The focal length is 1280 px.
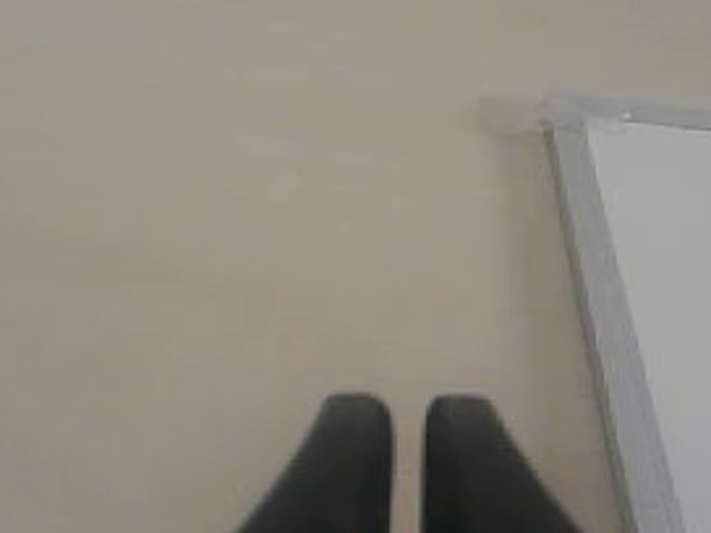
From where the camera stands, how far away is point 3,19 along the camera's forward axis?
53.5cm

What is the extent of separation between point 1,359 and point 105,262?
52 millimetres

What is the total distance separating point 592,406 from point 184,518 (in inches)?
5.02

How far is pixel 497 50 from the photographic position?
559 mm

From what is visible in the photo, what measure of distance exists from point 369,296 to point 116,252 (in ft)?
0.277

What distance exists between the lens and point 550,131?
509 mm

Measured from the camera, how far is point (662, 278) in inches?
17.47

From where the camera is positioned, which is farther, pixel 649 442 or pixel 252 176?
pixel 252 176

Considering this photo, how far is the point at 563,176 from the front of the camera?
1.586 feet

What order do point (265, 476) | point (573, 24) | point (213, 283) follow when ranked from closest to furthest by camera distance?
point (265, 476), point (213, 283), point (573, 24)

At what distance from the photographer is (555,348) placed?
16.15 inches

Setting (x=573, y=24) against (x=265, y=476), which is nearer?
(x=265, y=476)

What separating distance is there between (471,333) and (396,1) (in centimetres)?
22.4

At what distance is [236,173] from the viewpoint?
0.467 metres

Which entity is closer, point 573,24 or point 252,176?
point 252,176

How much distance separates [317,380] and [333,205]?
0.088 m

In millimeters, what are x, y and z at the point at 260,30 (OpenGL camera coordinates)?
(-41, 102, -551)

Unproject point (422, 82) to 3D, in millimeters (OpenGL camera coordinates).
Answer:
(28, 77, -530)

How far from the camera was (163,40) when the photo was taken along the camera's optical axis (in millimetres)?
535

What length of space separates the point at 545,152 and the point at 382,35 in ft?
0.341

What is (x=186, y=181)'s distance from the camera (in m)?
0.460

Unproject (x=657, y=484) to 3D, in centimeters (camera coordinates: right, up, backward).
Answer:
(8.6, -6.2, -36.7)

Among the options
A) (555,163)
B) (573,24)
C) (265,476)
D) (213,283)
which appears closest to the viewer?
(265,476)
